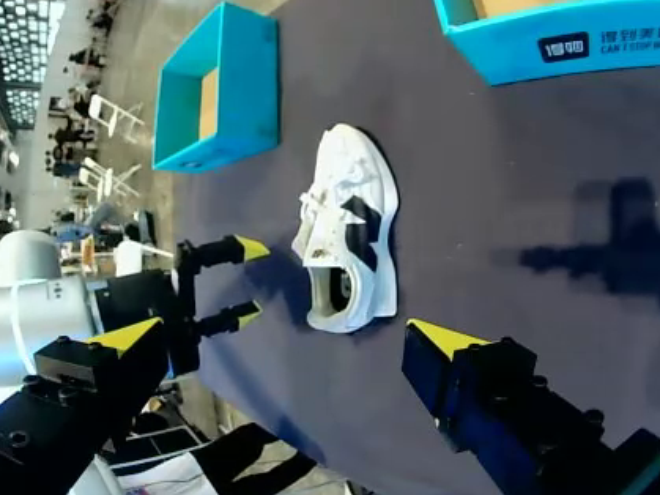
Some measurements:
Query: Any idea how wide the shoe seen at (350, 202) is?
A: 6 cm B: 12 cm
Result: B
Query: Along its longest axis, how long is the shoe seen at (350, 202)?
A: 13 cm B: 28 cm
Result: B
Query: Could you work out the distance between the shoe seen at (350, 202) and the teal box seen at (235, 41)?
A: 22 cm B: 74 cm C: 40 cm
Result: C
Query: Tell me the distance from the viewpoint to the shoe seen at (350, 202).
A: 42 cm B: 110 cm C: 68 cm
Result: A
